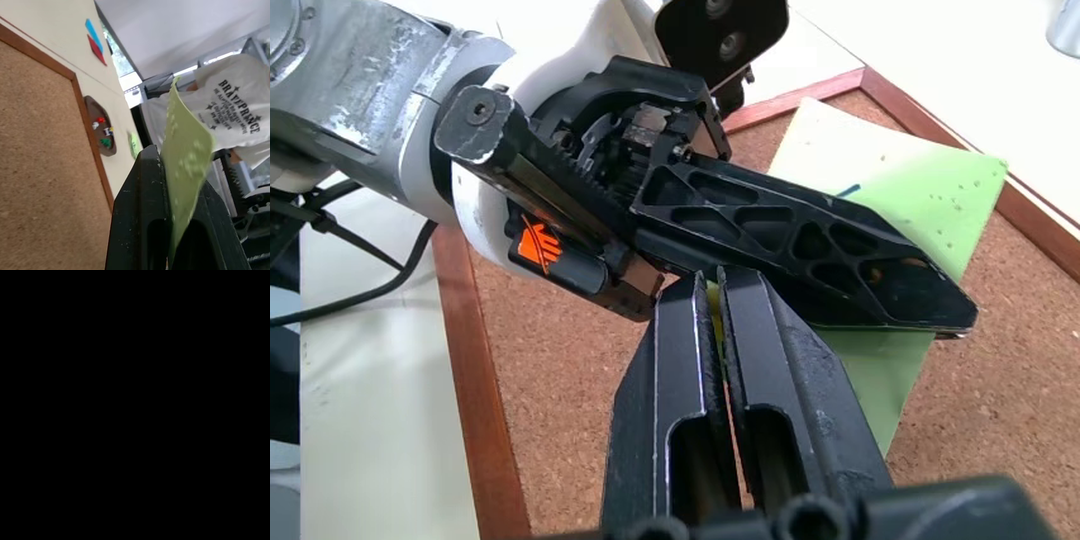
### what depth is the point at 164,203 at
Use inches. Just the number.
2.5

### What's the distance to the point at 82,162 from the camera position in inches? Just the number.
10.1

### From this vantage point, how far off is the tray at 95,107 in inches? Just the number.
14.5

